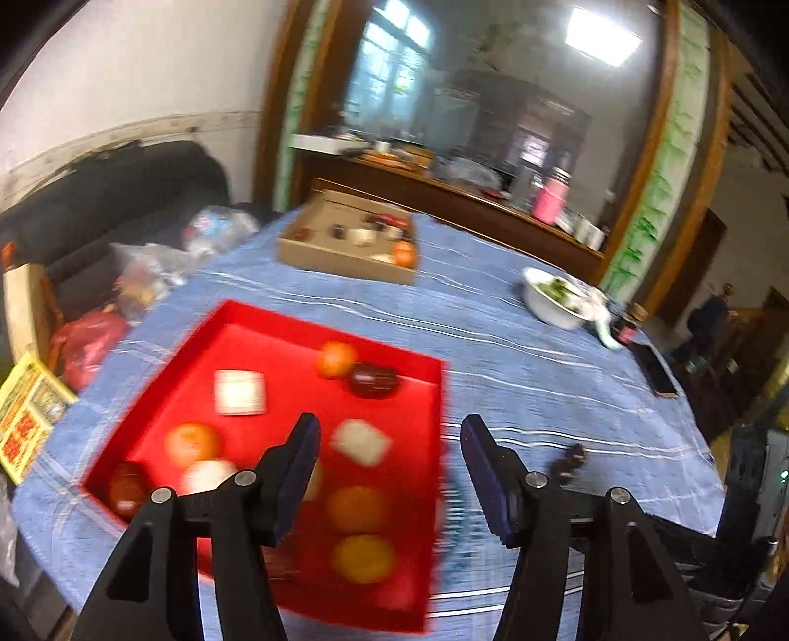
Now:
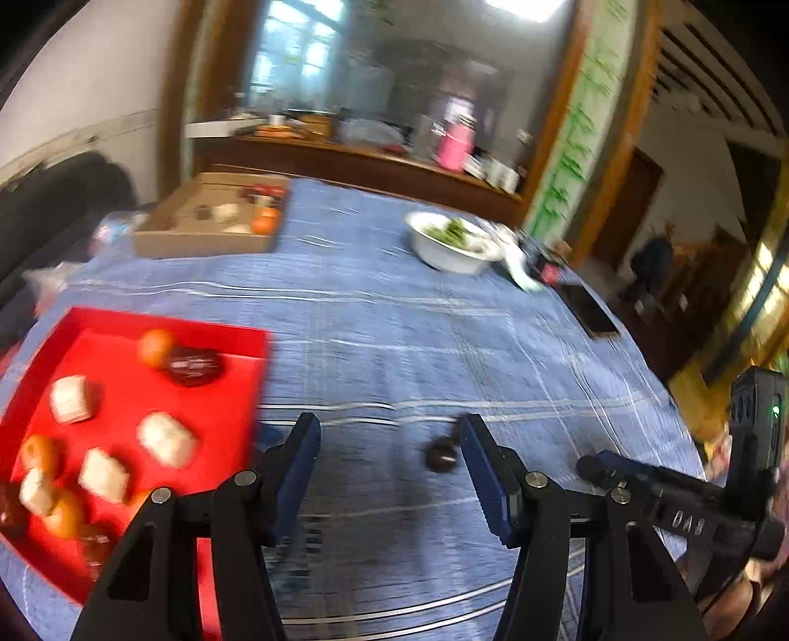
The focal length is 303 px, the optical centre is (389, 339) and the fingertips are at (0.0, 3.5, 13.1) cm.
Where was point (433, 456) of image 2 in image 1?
[555, 473]
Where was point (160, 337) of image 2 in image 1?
[345, 350]
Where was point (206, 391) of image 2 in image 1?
[385, 405]
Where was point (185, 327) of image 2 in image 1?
[362, 344]
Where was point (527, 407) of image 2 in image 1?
[611, 445]
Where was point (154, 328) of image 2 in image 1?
[332, 339]
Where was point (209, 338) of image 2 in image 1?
[388, 358]
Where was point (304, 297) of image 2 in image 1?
[449, 333]
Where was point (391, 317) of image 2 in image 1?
[518, 361]
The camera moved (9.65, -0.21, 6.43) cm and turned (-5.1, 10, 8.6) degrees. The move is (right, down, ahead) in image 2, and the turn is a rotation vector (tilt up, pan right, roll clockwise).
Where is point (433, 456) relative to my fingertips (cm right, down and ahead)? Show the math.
In image 1: (555, 473)
Lens distortion: too large to triangulate
Estimated depth ≈ 20.4 cm
Right of the camera ≈ 3.1 cm
Down from the camera ≈ 8.4 cm
From the fingertips = (right, down, depth) − fingertips = (3.1, 8.4, 20.4) − (0.0, 3.5, 13.1) = (3.1, 4.9, 7.3) cm
Would the fingertips close on that exact spot? no
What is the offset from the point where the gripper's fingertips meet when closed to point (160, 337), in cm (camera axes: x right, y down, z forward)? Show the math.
In image 1: (345, 350)
Lens distortion: too large to triangulate
Estimated depth ≈ 18.8 cm
Right of the camera ≈ -18.0 cm
Down from the camera ≈ -0.2 cm
From the fingertips = (right, down, depth) − fingertips = (-18.0, -0.2, 18.8) − (0.0, 3.5, 13.1) = (-18.0, -3.7, 5.7) cm
Would the fingertips close on that exact spot? no
